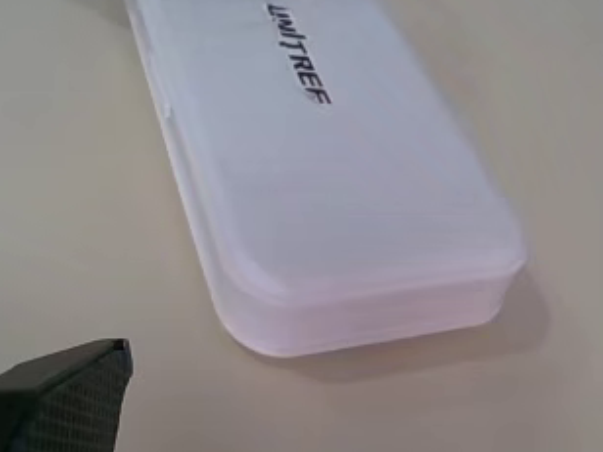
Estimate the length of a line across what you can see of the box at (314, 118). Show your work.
True span: about 7.1 cm
Endpoints: (171, 161), (428, 84)
Apparent span = sqrt((428 - 171)^2 + (161 - 84)^2) = 268 px
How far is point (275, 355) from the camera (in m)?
0.170
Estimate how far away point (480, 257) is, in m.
0.169
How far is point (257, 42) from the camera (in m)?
0.205
